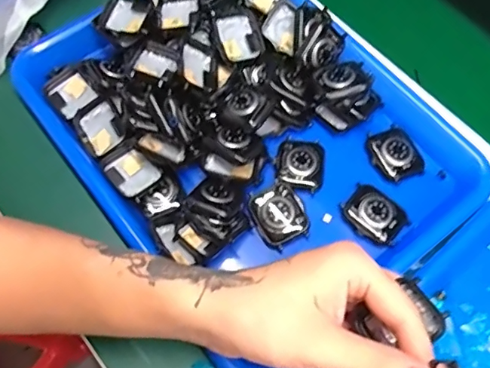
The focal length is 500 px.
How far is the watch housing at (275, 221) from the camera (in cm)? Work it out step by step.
Edges: (265, 190), (293, 239)
True span ~ 4.2 cm
Span in the image = sqrt((293 - 265)**2 + (239 - 190)**2) = 56 px
Distance from the camera = focal length * true span / span in the image = 500 * 4.2 / 56 = 37.5 cm
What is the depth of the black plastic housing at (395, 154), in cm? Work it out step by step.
Edges: (385, 130), (405, 178)
True span ~ 4.2 cm
Span in the image = sqrt((405 - 385)**2 + (178 - 130)**2) = 52 px
Distance from the camera = focal length * true span / span in the image = 500 * 4.2 / 52 = 40.4 cm
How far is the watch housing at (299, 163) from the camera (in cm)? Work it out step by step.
Edges: (299, 141), (299, 188)
True span ~ 3.8 cm
Span in the image = 188 - 141 = 47 px
Distance from the camera = focal length * true span / span in the image = 500 * 3.8 / 47 = 40.4 cm
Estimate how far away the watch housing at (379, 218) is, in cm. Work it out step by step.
Edges: (350, 195), (398, 234)
True span ~ 4.6 cm
Span in the image = sqrt((398 - 350)**2 + (234 - 195)**2) = 62 px
Distance from the camera = focal length * true span / span in the image = 500 * 4.6 / 62 = 37.1 cm
